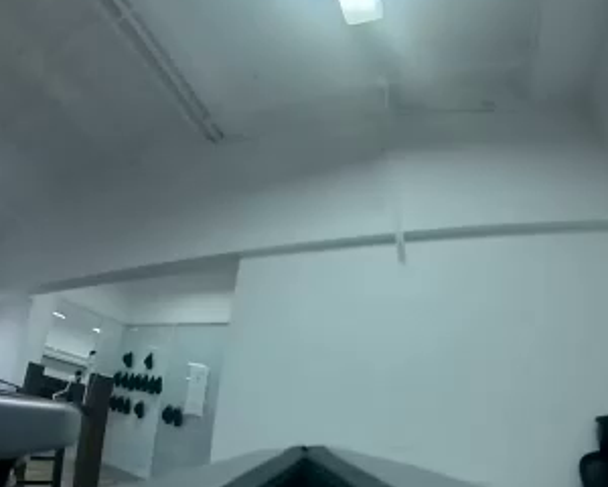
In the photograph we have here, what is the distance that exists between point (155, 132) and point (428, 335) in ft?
10.208

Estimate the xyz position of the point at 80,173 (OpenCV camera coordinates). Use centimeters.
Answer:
(-291.6, -100.3, 354.2)

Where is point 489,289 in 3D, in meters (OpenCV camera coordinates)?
(0.911, 0.201, 1.348)

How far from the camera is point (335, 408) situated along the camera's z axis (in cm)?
129.2

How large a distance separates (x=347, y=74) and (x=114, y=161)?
2826 millimetres

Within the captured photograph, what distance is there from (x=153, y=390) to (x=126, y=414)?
2.130 ft

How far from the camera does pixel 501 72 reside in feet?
6.192

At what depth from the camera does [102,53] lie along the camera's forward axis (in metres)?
2.259

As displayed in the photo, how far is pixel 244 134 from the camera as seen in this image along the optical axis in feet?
8.743

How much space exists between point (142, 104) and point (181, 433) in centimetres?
377.8

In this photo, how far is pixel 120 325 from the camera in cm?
462.5

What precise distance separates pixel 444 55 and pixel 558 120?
87.4cm

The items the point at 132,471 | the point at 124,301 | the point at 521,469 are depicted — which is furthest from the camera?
the point at 124,301

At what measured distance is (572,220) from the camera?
4.306ft

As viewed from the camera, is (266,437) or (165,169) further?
(165,169)

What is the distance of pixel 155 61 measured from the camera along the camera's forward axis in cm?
220.9

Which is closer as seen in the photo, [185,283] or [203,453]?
[203,453]

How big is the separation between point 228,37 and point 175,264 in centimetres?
171.1

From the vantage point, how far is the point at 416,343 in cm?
133.2

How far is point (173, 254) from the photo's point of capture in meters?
2.179

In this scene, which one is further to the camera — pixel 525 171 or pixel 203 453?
pixel 203 453

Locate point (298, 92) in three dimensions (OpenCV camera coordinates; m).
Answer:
(-0.042, -1.192, 2.342)

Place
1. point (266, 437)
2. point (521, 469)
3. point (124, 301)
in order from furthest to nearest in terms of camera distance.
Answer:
point (124, 301), point (266, 437), point (521, 469)
